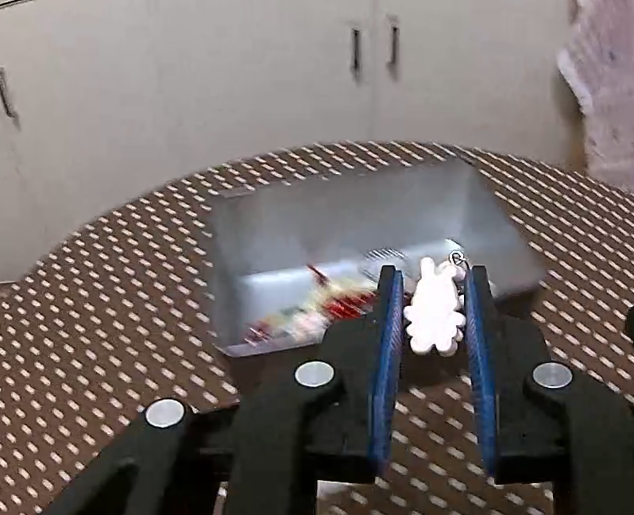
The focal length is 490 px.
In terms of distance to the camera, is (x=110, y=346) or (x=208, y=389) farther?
(x=110, y=346)

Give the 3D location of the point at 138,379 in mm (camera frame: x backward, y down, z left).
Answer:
(-248, 68, 97)

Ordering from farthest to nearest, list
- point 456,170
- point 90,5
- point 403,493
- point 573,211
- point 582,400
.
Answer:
point 90,5
point 573,211
point 456,170
point 403,493
point 582,400

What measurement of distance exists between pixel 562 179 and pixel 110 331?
0.328 metres

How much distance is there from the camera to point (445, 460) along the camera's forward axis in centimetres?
20.9

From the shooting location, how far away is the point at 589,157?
891mm

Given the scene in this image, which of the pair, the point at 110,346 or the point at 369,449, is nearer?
the point at 369,449

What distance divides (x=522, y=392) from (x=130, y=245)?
0.289 meters

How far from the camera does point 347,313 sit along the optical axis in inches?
10.21

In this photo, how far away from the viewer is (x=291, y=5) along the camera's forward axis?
740 mm

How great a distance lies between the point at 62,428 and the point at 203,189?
198 mm

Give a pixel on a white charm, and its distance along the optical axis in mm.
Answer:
(431, 318), 117 mm

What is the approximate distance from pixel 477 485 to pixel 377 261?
14.3 centimetres

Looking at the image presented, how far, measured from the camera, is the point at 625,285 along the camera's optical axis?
261 millimetres

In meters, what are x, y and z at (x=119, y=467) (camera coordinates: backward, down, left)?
(-0.065, 0.032, 0.031)

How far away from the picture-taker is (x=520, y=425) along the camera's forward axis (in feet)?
0.234

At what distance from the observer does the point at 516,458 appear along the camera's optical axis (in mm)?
67

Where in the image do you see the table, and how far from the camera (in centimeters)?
(97, 305), 28.3 centimeters

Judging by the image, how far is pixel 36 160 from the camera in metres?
0.882
